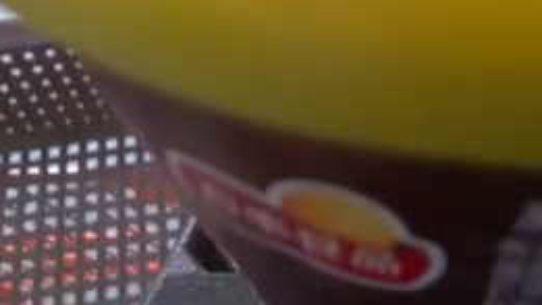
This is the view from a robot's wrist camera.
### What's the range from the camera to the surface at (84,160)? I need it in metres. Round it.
0.40 m.

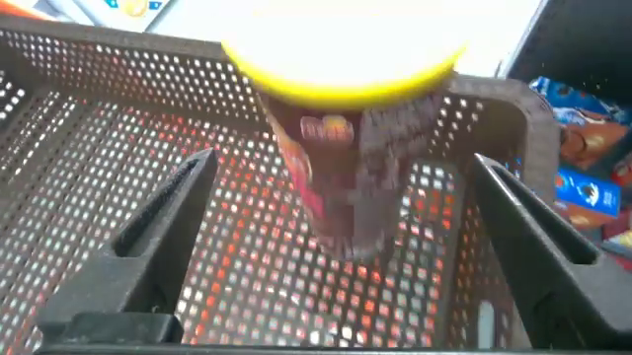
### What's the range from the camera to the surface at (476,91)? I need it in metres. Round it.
0.21 m.

